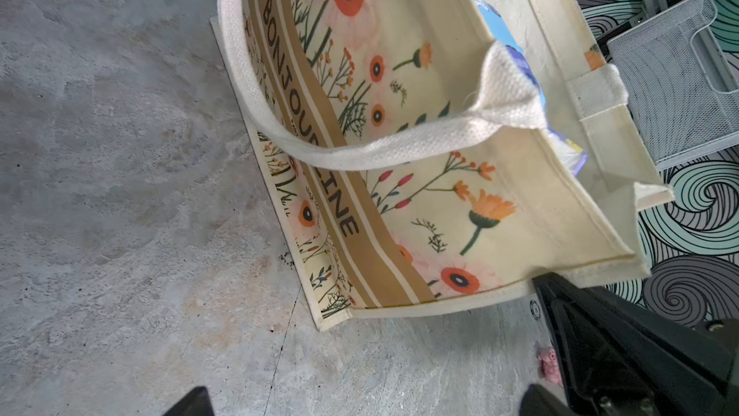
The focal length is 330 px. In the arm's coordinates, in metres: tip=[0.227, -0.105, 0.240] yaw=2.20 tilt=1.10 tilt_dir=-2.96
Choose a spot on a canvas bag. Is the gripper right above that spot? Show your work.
Canvas bag: pixel (429, 202)
Where the gripper would land: (174, 387)
Gap right in the picture ≈ 0.067 m
Gap up in the picture ≈ 0.091 m
Picture right, in the arm's axes = (cos(yaw), sin(yaw)) = (cos(2.20), sin(2.20)) = (-0.589, 0.808)
Picture up, in the arm's axes = (-sin(yaw), cos(yaw)) = (-0.808, -0.589)
Move = gap right × picture right + gap up × picture up = 0.067 × (-0.589, 0.808) + 0.091 × (-0.808, -0.589) = (-0.113, 0.001) m
Goal = tip + move = (0.227, -0.105) + (-0.113, 0.001) = (0.114, -0.104) m
Distance to move = √((-0.113)² + 0.001²) = 0.113 m
Lined up (within 0.02 m)? 0.113 ≥ 0.02, so no
